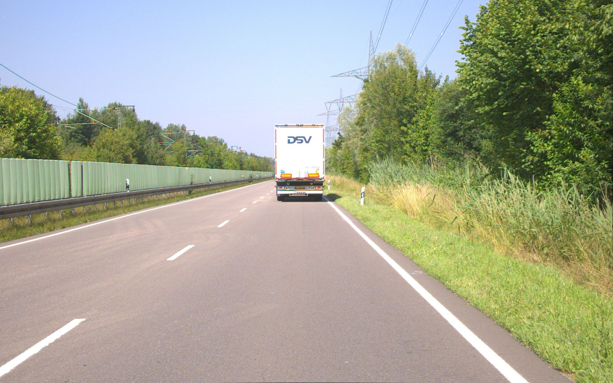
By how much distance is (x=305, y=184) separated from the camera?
182 ft

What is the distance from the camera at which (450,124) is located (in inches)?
1872

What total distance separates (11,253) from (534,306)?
39.9ft

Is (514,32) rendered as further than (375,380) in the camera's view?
Yes

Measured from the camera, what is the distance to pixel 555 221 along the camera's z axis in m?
18.3

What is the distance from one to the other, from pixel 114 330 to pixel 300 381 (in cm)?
313

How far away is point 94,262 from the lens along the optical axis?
18.6 metres

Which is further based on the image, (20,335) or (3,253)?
(3,253)

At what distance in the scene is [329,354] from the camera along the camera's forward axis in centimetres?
925

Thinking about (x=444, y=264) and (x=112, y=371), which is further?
(x=444, y=264)

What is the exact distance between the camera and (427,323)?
436 inches

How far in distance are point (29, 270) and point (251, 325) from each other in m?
7.27

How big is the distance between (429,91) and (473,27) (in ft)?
114

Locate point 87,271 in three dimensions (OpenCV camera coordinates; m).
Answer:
(-3.35, 1.28, 16.85)

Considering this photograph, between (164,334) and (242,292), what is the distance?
12.1 feet

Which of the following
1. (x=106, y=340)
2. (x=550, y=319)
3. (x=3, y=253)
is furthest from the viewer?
(x=3, y=253)

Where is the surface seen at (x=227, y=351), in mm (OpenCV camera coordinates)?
(-656, 1389, 9325)

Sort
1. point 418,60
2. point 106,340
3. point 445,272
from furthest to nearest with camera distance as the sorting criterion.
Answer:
point 418,60 → point 445,272 → point 106,340

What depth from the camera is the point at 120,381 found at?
26.1 feet

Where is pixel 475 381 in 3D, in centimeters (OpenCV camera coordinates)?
(127, 143, 814)

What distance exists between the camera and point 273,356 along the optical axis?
361 inches

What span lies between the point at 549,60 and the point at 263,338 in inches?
719

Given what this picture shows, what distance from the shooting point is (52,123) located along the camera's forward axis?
143 ft
